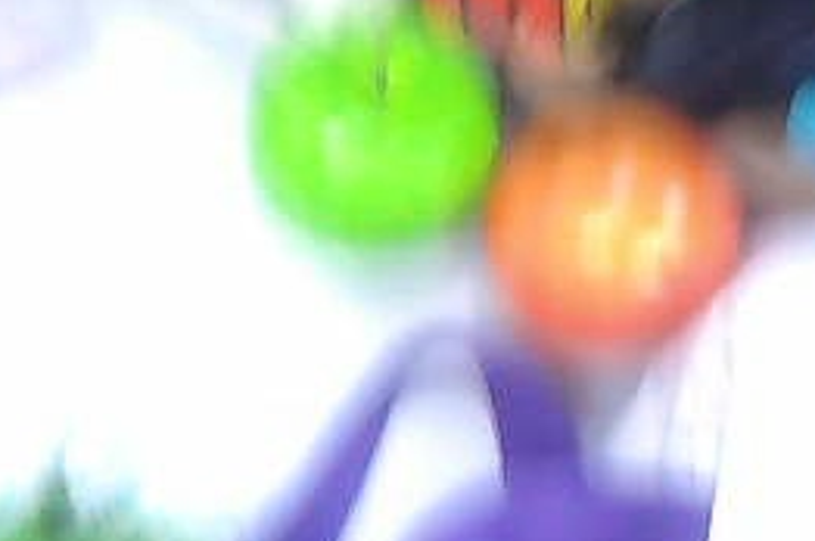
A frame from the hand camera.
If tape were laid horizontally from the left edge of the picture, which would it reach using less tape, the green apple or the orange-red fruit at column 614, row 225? The green apple
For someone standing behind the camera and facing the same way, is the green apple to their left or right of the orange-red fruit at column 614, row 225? Left
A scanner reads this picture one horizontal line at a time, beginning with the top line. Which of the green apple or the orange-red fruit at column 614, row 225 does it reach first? The green apple
